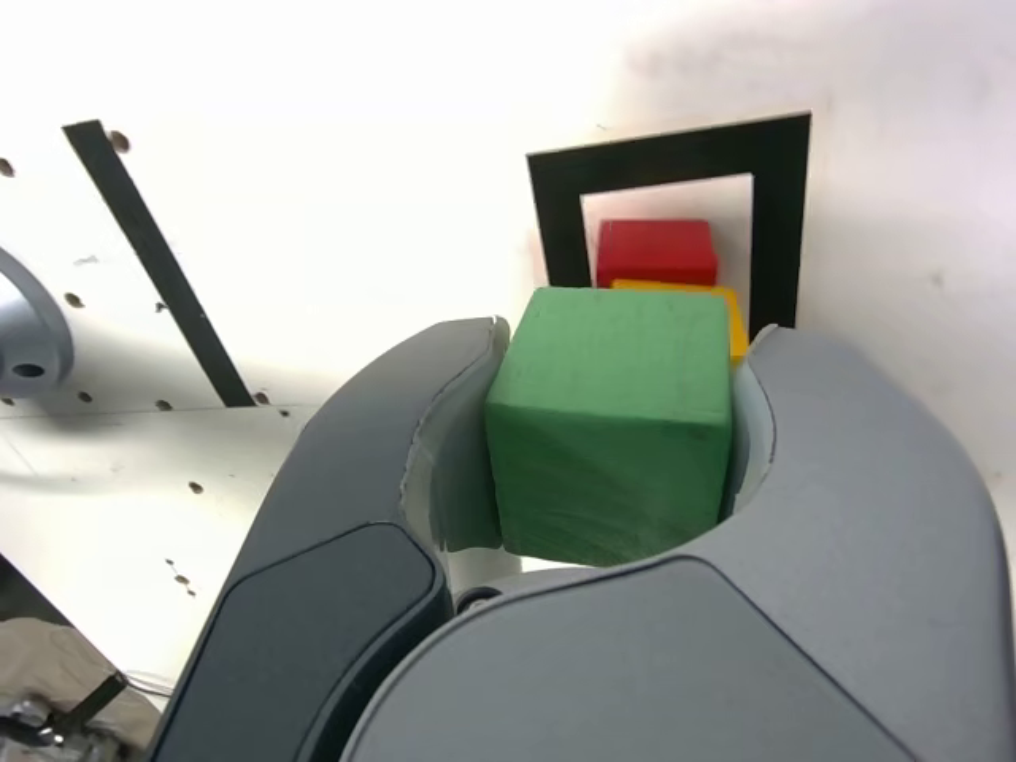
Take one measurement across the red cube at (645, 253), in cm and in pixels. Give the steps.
Actual size ≈ 3.9 cm
Endpoints: (599, 253), (713, 253)
Size in the image = 713 − 599 = 114 px
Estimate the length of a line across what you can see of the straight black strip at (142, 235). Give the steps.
Actual size ≈ 14.8 cm
Endpoints: (79, 122), (237, 405)
Size in the image = √((237 − 79)² + (405 − 122)²) = 324 px
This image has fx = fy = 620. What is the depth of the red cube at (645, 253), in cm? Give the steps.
Depth = focal length × actual size ÷ size in the image = 620 × 3.9 ÷ 114 = 21.2 cm
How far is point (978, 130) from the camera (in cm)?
19.9
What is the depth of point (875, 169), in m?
0.211
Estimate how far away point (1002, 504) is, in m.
0.285
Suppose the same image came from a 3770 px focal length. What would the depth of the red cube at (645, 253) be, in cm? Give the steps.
Depth = focal length × actual size ÷ size in the image = 3770 × 3.9 ÷ 114 = 129.0 cm
